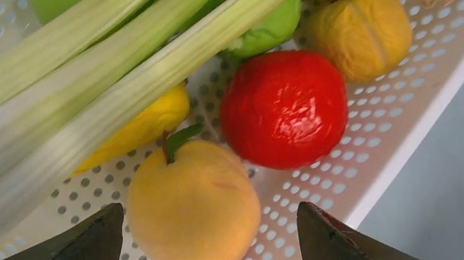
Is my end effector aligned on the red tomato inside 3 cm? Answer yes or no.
no
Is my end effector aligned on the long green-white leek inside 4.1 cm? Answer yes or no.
no
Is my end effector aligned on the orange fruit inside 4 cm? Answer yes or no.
yes
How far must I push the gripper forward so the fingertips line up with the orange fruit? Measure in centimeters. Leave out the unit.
1.4
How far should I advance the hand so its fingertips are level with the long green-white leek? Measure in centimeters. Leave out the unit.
4.1
